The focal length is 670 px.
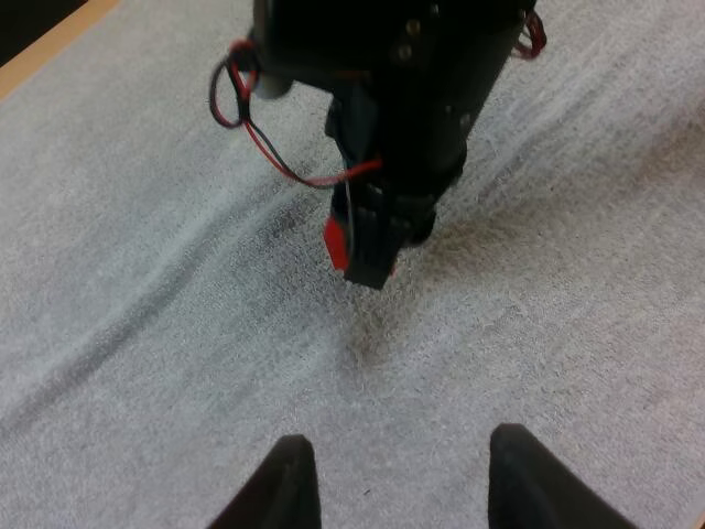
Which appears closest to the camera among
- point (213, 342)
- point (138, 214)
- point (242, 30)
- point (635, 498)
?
point (635, 498)

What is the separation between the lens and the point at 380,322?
0.44 meters

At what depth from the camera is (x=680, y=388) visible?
0.39 m

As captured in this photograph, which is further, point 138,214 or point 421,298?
point 138,214

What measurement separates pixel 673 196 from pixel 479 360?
6.78 inches

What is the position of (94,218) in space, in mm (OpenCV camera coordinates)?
(-212, -45, 527)

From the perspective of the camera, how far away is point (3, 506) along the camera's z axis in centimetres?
42.2

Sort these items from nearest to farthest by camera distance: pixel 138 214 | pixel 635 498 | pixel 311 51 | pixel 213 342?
pixel 311 51, pixel 635 498, pixel 213 342, pixel 138 214

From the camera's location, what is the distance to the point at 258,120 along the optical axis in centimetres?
54.8

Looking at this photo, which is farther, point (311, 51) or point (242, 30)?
point (242, 30)

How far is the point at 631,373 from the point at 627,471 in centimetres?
5.7

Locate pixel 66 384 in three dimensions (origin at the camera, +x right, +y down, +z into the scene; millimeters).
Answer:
(-203, 73, 457)

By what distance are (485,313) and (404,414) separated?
0.08 meters

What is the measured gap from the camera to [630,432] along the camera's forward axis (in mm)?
377

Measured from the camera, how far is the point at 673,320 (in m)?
0.41

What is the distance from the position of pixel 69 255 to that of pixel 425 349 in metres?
0.28

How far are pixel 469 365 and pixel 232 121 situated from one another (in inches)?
11.18

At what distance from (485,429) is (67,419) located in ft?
0.89

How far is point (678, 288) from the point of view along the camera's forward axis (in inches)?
16.31

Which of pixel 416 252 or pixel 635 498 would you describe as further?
pixel 416 252

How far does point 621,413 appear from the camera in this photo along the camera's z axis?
383mm

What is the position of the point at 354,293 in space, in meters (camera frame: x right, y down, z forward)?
(-0.008, 0.012, 0.453)

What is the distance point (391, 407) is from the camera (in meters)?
0.41
